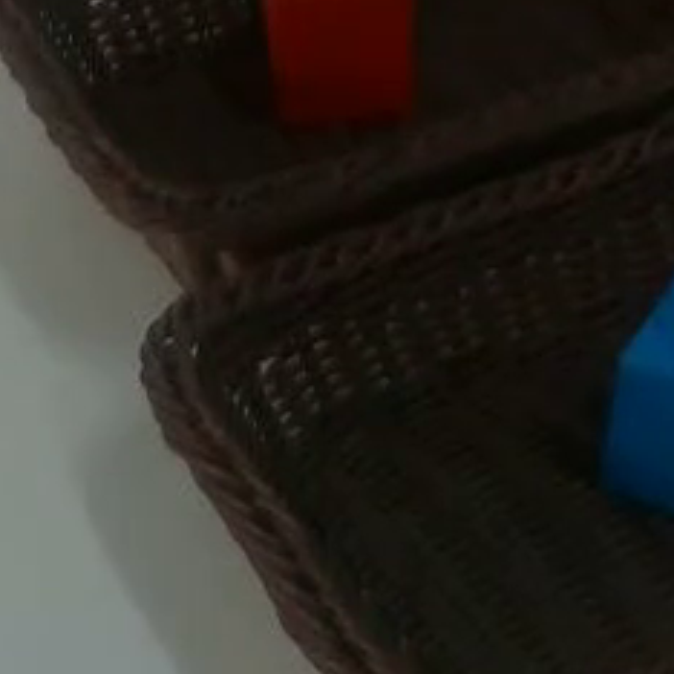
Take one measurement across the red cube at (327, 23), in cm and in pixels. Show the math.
Physical span ≈ 5.0 cm
Opposite edges: (265, 29), (411, 17)
Span in the image = √((411 − 265)² + (29 − 17)²) = 146 px
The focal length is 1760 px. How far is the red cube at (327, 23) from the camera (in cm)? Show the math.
Distance = focal length × physical span ÷ span in the image = 1760 × 5.0 ÷ 146 = 60.3 cm
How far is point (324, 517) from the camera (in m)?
0.52
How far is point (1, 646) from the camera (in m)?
0.52
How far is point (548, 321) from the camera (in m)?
0.56
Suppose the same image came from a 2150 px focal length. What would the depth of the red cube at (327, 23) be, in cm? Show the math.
Distance = focal length × physical span ÷ span in the image = 2150 × 5.0 ÷ 146 = 73.6 cm
